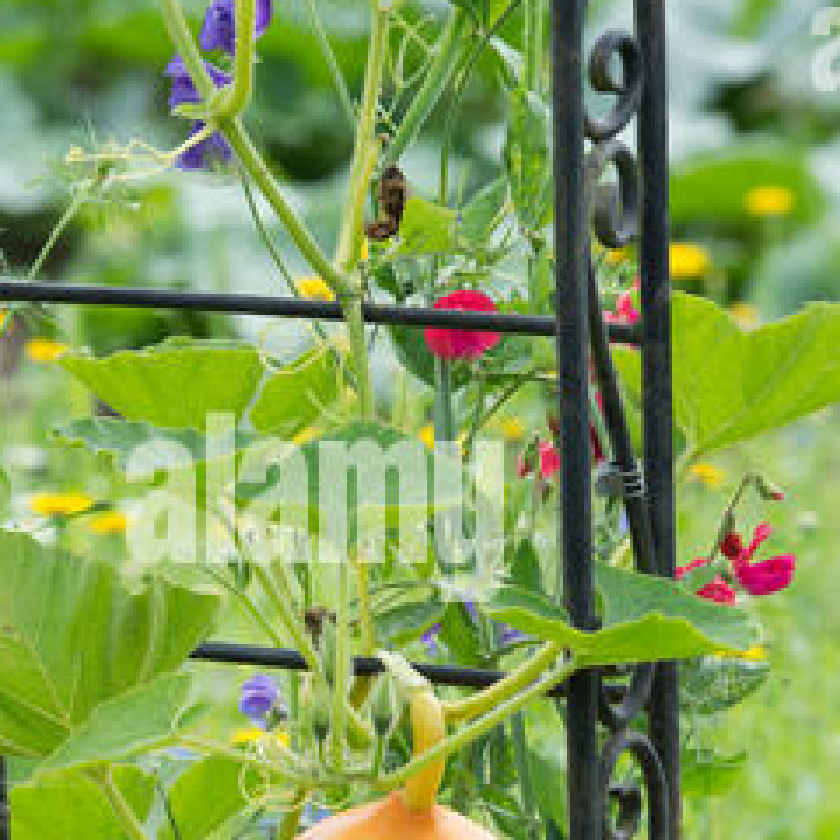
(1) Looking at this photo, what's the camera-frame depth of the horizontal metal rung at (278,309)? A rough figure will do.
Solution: Roughly 181 cm.
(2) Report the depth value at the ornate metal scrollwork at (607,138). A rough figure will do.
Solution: Estimated at 177 cm.
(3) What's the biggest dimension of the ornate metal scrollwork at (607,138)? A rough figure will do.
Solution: 10 cm or so.
